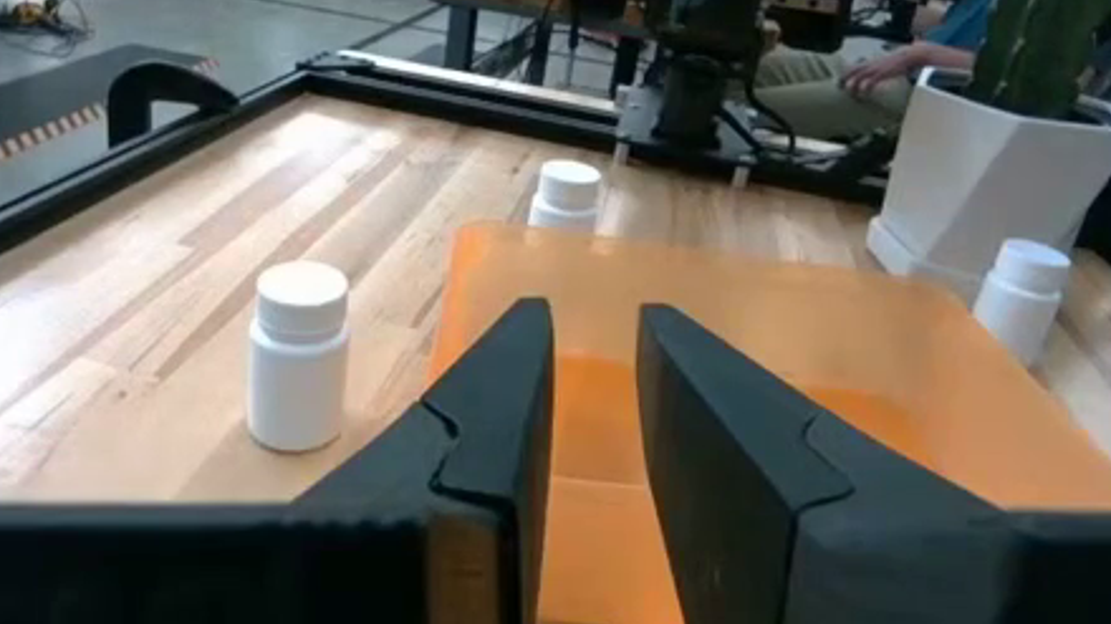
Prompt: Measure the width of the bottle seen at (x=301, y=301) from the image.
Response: I'd put it at 3.6 cm.

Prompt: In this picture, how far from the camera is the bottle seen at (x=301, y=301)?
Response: The depth is 31.2 cm.

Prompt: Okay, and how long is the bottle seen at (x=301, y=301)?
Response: I'd put the bottle seen at (x=301, y=301) at 7.8 cm.

